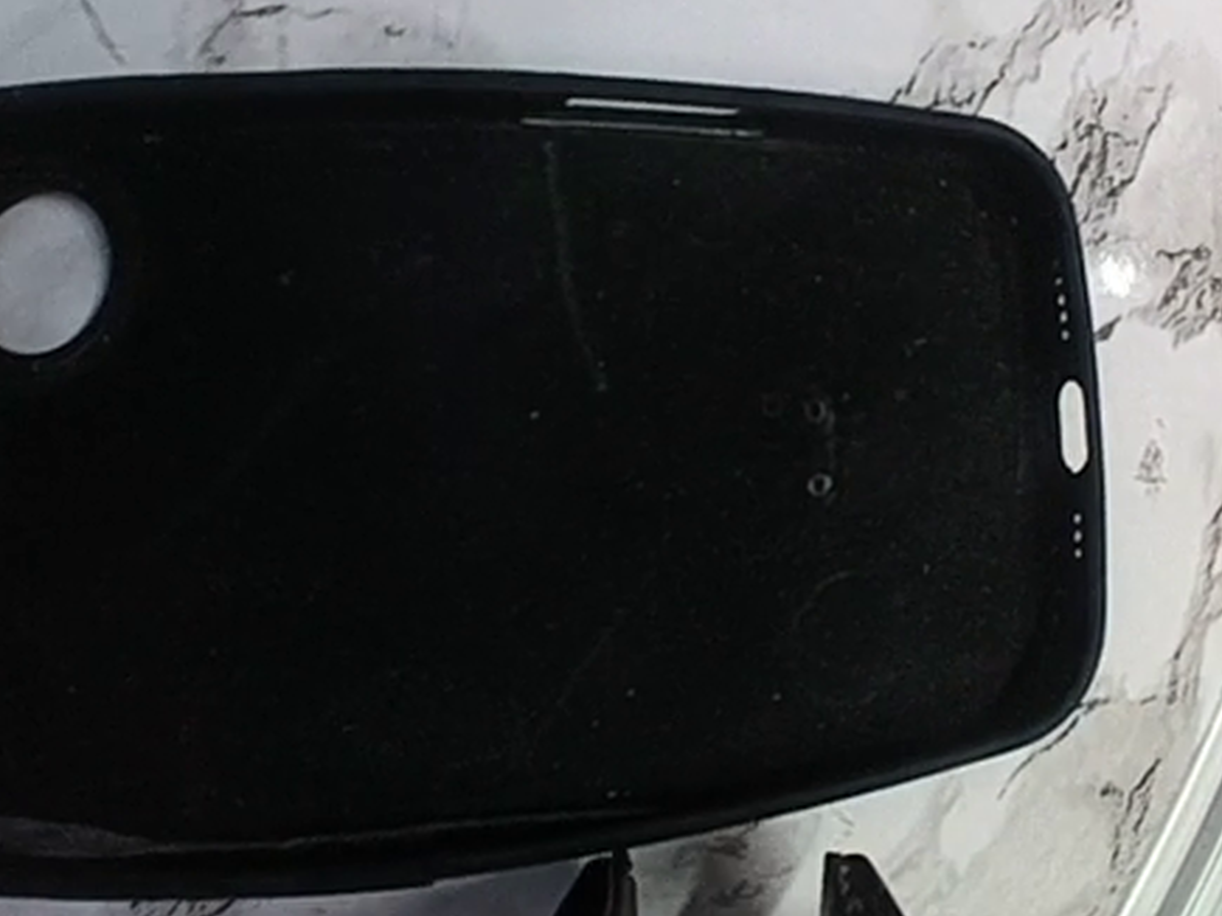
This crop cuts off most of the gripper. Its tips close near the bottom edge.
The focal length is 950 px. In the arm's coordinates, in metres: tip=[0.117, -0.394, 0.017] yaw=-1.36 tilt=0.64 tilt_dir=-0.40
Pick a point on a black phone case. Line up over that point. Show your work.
Black phone case: at (453, 476)
Where the gripper would land: (705, 876)
Gap right in the picture: about -0.027 m
Gap up in the picture: about 0.046 m
Picture right, in the arm's axes = (cos(yaw), sin(yaw)) = (cos(-1.36), sin(-1.36)) = (0.209, -0.978)
Picture up, in the arm's axes = (-sin(yaw), cos(yaw)) = (0.978, 0.209)
Move = gap right * picture right + gap up * picture up = -0.027 * (0.209, -0.978) + 0.046 * (0.978, 0.209) = (0.039, 0.036) m
New position = tip + move = (0.117, -0.394) + (0.039, 0.036) = (0.156, -0.358) m
Length of the move = sqrt(0.039^2 + 0.036^2) = 0.053 m
Lined up already (within 0.02 m)? 0.053 >= 0.02, so no
